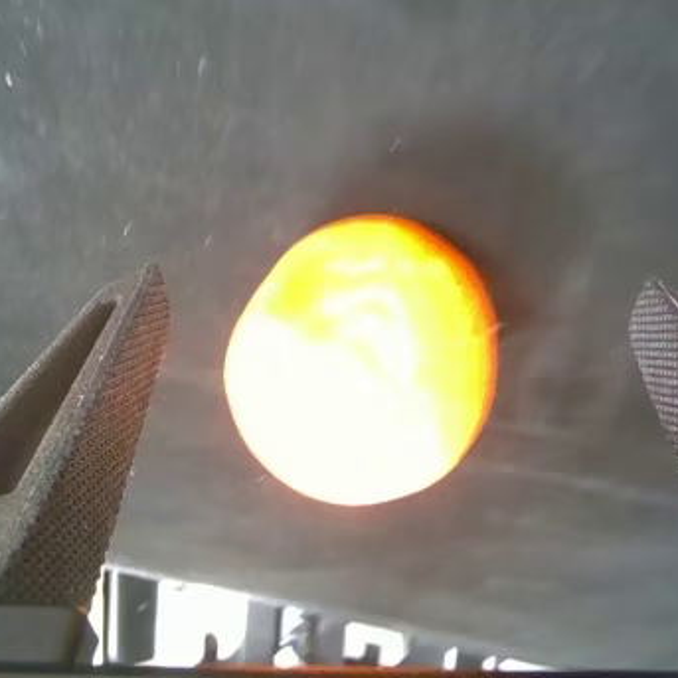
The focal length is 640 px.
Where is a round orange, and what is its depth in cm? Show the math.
Location: (360, 358)
Edges: (256, 292), (479, 434)
Span in the image = sqrt((479 - 256)^2 + (434 - 292)^2) = 264 px
Actual span: about 6.9 cm
Distance = focal length * actual span / span in the image = 640 * 6.9 / 264 = 16.7 cm
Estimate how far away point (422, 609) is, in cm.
31.3
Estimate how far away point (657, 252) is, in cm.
18.2
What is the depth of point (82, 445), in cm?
9.3
